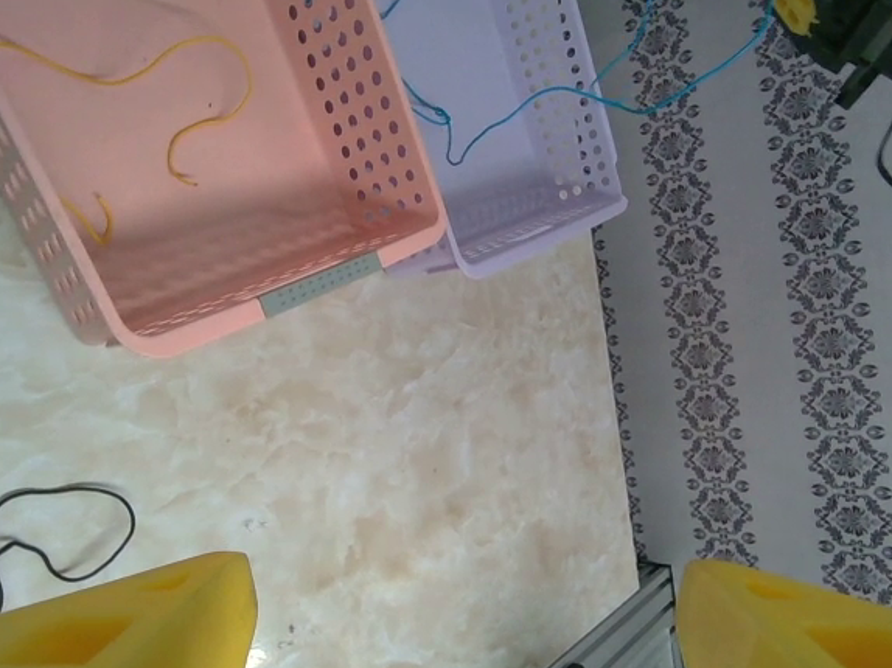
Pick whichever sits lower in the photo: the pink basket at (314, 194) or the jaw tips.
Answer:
the jaw tips
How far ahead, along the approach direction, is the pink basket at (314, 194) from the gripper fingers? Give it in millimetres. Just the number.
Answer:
346
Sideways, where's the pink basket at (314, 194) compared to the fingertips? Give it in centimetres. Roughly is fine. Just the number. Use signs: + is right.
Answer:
-10
